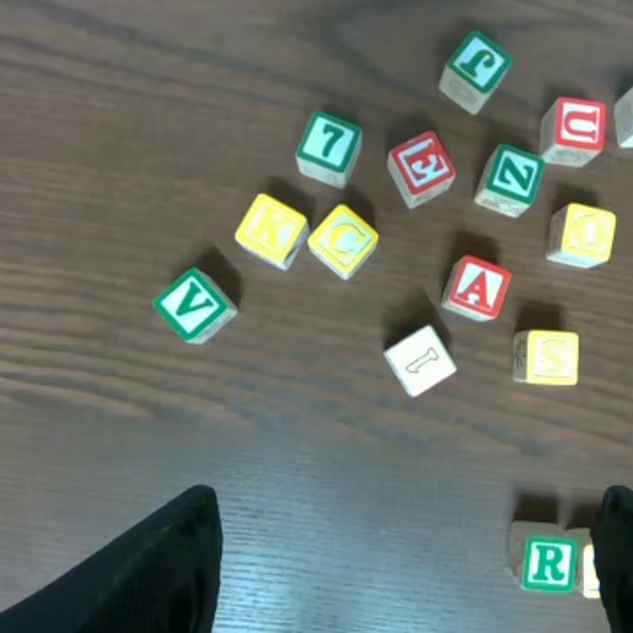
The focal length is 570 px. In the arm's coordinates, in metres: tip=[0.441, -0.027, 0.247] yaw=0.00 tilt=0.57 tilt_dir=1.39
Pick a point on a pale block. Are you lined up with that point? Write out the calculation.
Pale block: pixel (421, 361)
Going straight down, the gripper lands at: (352, 414)
Error right in the picture ≈ 0.036 m
Error up in the picture ≈ 0.031 m
Picture right, in the arm's axes = (cos(yaw), sin(yaw)) = (cos(0.00), sin(0.00)) = (1.000, 0.000)
Picture up, in the arm's axes = (-sin(yaw), cos(yaw)) = (0.000, 1.000)
Move = error right × picture right + error up × picture up = 0.036 × (1.000, 0.000) + 0.031 × (0.000, 1.000) = (0.036, 0.031) m
Goal = tip + move = (0.441, -0.027) + (0.036, 0.031) = (0.477, 0.004) m
Distance to move = √(0.036² + 0.031²) = 0.048 m
Lined up (within 0.02 m)? 0.048 ≥ 0.02, so no
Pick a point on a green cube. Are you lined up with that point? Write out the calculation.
Green cube: pixel (194, 306)
Going straight down, the gripper lands at: (352, 414)
Error right in the picture ≈ -0.088 m
Error up in the picture ≈ 0.059 m
Picture right, in the arm's axes = (cos(yaw), sin(yaw)) = (cos(0.00), sin(0.00)) = (1.000, 0.000)
Picture up, in the arm's axes = (-sin(yaw), cos(yaw)) = (0.000, 1.000)
Move = error right × picture right + error up × picture up = -0.088 × (1.000, 0.000) + 0.059 × (0.000, 1.000) = (-0.088, 0.059) m
Goal = tip + move = (0.441, -0.027) + (-0.088, 0.059) = (0.353, 0.032) m
Distance to move = √((-0.088)² + 0.059²) = 0.106 m
Lined up (within 0.02 m)? 0.106 ≥ 0.02, so no
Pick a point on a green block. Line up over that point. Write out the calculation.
Green block: pixel (549, 568)
Going straight down, the gripper lands at: (352, 414)
Error right in the picture ≈ 0.110 m
Error up in the picture ≈ -0.084 m
Picture right, in the arm's axes = (cos(yaw), sin(yaw)) = (cos(0.00), sin(0.00)) = (1.000, 0.000)
Picture up, in the arm's axes = (-sin(yaw), cos(yaw)) = (0.000, 1.000)
Move = error right × picture right + error up × picture up = 0.110 × (1.000, 0.000) + (-0.084) × (0.000, 1.000) = (0.110, -0.084) m
Goal = tip + move = (0.441, -0.027) + (0.110, -0.084) = (0.551, -0.111) m
Distance to move = √(0.110² + (-0.084)²) = 0.138 m
Lined up already (within 0.02 m)? 0.138 ≥ 0.02, so no
